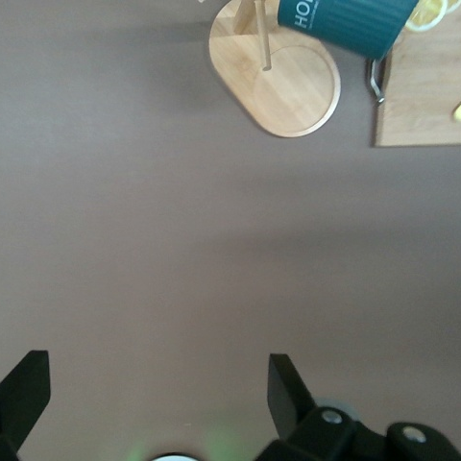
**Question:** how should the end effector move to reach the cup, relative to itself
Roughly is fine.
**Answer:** The cup is 5 inches to the right, 9 inches up and 6 inches forward.

